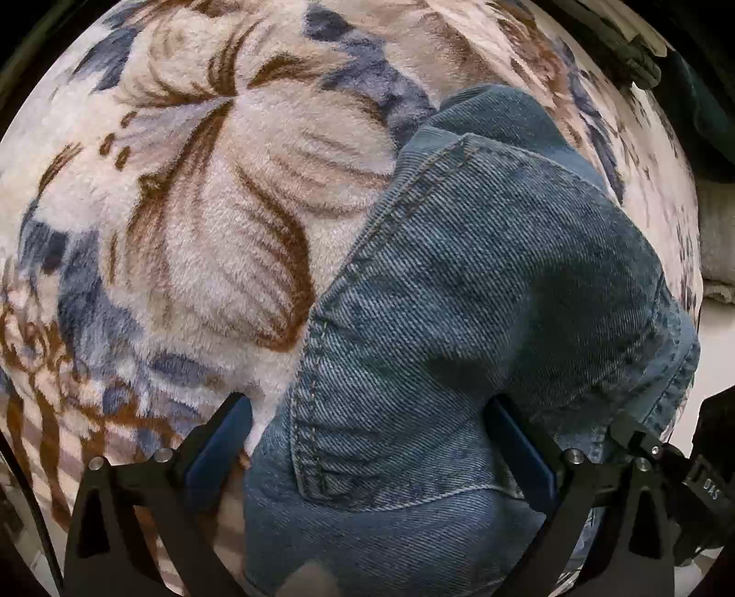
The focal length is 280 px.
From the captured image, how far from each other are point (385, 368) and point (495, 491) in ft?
0.210

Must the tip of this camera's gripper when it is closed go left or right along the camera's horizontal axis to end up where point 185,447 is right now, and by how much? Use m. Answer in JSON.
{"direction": "left", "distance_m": 0.054}

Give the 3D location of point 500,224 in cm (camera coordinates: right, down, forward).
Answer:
(3.4, -2.4, 6.6)

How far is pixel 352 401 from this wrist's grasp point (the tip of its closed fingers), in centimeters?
5.9

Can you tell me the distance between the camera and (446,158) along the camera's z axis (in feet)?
0.221

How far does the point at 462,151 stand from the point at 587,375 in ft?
0.300

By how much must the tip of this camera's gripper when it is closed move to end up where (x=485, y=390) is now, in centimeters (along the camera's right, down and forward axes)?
(3.9, -0.9, -4.3)

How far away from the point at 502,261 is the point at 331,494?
87 mm

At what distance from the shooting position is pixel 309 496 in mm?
78

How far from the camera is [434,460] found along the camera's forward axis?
8.6cm

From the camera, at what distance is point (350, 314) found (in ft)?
0.237

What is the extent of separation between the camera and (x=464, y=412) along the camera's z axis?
0.087 meters

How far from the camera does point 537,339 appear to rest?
0.269 feet

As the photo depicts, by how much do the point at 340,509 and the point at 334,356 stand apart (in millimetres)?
54

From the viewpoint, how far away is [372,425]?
0.245ft

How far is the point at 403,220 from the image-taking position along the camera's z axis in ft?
0.229

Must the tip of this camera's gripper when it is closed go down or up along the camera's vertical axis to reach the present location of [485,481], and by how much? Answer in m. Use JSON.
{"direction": "down", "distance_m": 0.024}

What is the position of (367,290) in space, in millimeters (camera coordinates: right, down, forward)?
(-1, -6, 71)

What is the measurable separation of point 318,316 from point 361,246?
22mm

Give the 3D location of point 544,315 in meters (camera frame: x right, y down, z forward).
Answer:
(0.055, 0.000, 0.077)

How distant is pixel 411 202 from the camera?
0.229ft
